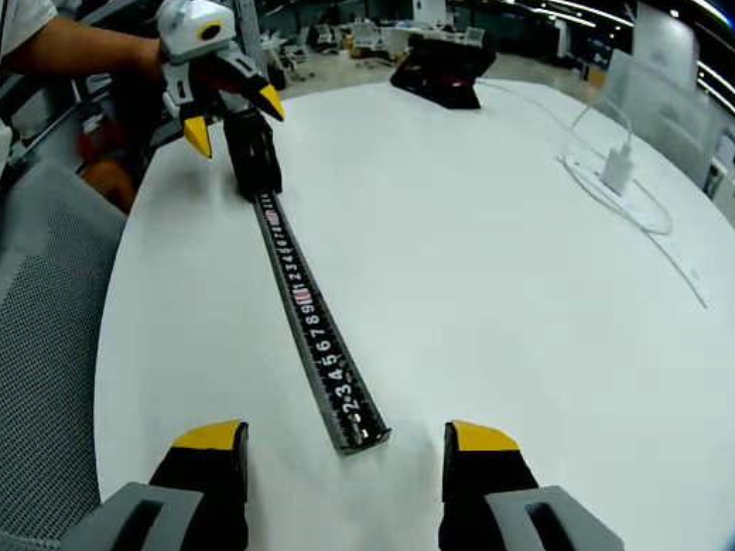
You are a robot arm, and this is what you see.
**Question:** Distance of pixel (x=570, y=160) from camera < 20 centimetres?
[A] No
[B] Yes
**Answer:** A

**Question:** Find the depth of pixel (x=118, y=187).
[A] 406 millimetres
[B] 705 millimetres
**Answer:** B

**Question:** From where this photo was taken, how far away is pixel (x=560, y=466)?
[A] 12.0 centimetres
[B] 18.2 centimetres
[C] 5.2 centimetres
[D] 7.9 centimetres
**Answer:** A

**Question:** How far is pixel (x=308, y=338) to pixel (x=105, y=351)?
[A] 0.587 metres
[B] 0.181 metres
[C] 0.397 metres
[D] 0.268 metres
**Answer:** B

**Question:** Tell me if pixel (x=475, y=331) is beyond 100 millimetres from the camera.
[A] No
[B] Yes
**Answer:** B

